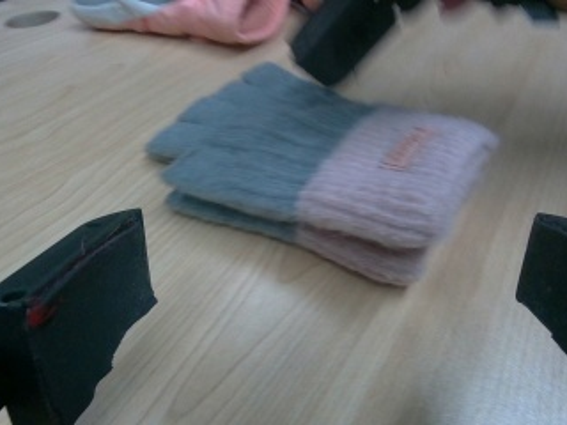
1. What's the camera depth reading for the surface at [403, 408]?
around 11.6 cm
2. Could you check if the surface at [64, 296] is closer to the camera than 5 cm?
no
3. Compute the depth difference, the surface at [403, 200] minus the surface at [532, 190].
around -4.9 cm
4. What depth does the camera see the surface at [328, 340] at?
around 13.3 cm
